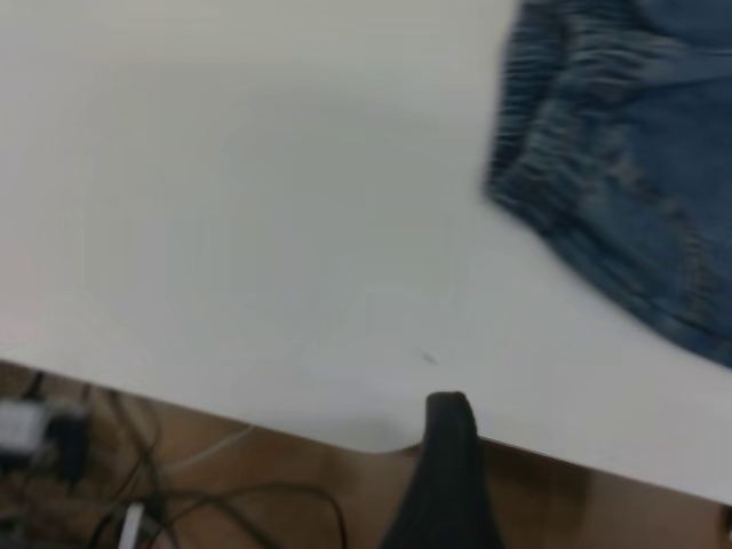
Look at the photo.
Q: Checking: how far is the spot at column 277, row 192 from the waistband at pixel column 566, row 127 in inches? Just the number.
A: 6.5
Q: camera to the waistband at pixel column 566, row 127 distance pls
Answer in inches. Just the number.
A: 15.3
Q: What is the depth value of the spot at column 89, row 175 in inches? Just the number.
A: 15.3
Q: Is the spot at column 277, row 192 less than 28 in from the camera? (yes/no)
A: Yes.
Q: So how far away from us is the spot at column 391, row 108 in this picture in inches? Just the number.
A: 15.8
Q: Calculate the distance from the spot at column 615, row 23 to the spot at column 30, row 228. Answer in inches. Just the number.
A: 13.4
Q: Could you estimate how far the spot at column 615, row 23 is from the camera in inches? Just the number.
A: 15.6
